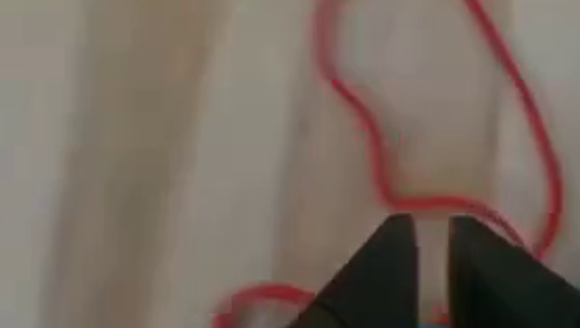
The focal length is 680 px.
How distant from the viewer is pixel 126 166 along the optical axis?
14.0 centimetres

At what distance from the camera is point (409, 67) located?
0.136 m

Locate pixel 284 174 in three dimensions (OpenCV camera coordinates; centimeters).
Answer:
(-0.1, 0.2, 13.8)

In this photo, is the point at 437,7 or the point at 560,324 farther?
the point at 437,7

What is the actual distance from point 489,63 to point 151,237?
3.03 inches

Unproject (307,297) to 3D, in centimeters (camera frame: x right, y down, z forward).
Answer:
(0.4, 2.7, 13.9)

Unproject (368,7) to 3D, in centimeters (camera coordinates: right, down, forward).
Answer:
(1.6, -3.2, 13.7)

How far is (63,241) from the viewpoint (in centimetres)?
14.1

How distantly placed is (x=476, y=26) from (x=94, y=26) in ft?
0.254

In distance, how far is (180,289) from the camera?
5.52 inches

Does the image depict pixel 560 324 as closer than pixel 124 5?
Yes

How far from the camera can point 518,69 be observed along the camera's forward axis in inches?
5.32

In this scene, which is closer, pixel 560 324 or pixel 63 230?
pixel 560 324

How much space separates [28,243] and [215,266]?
37 millimetres

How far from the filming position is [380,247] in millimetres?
92

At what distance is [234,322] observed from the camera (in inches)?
5.50

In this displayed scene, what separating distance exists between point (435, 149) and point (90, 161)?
0.069 metres

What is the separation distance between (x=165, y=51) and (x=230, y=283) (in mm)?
48

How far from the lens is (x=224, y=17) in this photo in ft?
0.454

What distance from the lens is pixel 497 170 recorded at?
0.446 feet
